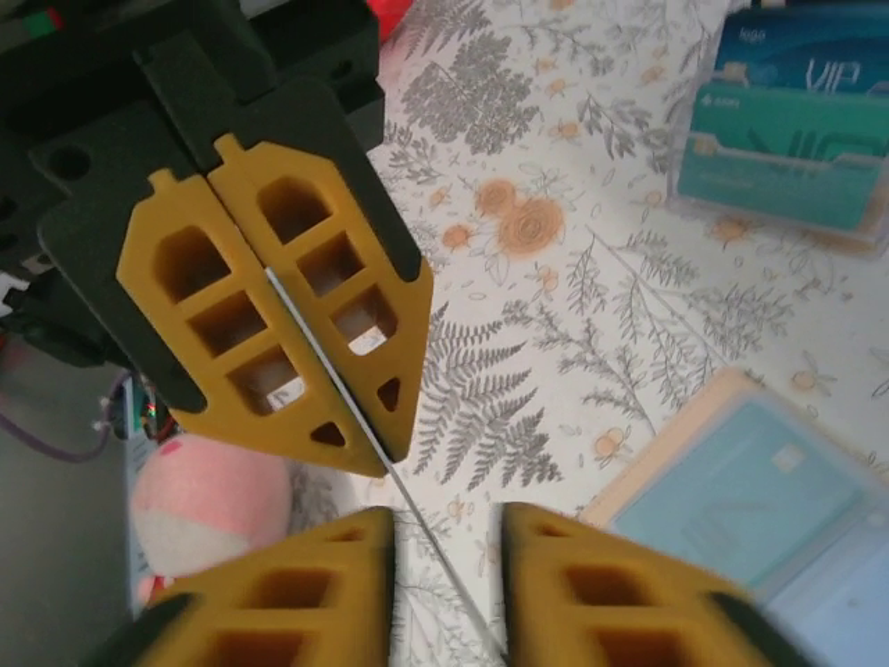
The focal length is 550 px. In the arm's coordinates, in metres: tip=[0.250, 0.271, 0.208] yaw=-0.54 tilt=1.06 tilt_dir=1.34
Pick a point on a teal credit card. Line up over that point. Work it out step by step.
Teal credit card: at (785, 153)
Spot straight below the gripper: (656, 597)
Offset right in the image ≈ 0.102 m
Offset up in the image ≈ 0.185 m
Image right, in the arm's axes = (cos(yaw), sin(yaw)) = (cos(-0.54), sin(-0.54)) = (0.858, -0.514)
Image up, in the arm's axes = (-sin(yaw), cos(yaw)) = (0.514, 0.858)
Move = offset right · image right + offset up · image up = 0.102 · (0.858, -0.514) + 0.185 · (0.514, 0.858) = (0.183, 0.106) m
New position = tip + move = (0.250, 0.271) + (0.183, 0.106) = (0.433, 0.377) m
Length of the move = √(0.183² + 0.106²) = 0.211 m
Lined up before the move (within 0.02 m)? 0.211 ≥ 0.02, so no
